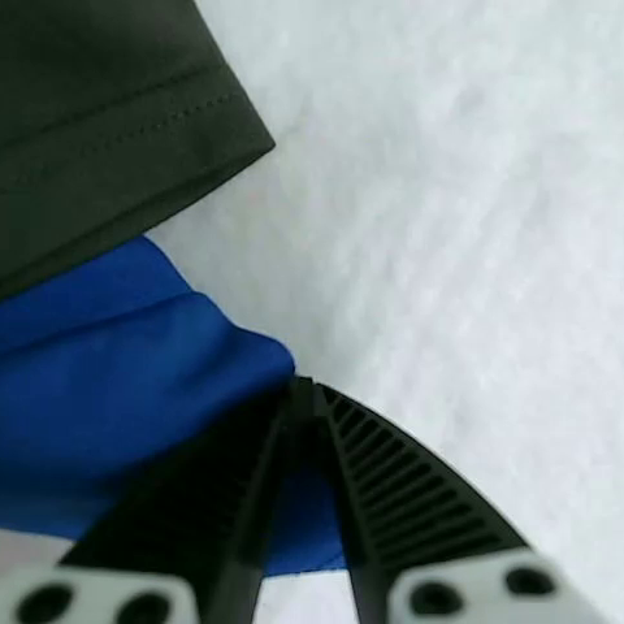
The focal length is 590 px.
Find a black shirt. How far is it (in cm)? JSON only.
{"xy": [57, 117], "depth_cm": 9.7}
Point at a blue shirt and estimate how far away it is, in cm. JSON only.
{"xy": [70, 404], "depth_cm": 10.0}
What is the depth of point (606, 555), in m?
0.136
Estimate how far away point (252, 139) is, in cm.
11.7
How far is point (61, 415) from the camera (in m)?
0.099
